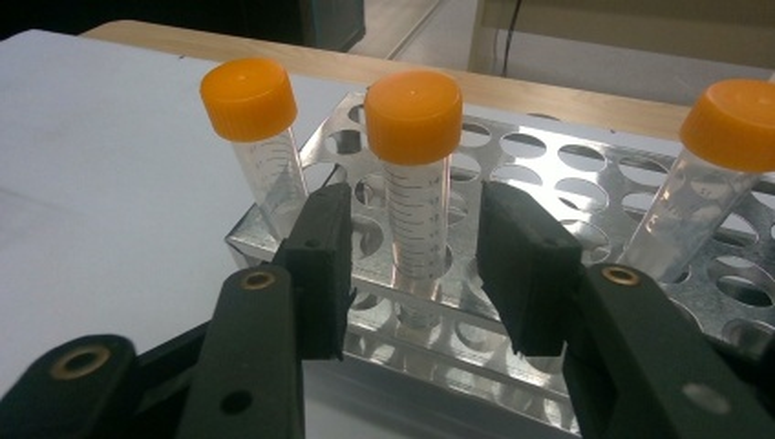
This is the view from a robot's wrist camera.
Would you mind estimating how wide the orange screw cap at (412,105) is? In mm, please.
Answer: 19 mm
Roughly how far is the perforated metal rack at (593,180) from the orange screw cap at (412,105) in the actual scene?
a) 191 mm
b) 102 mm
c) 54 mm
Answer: b)
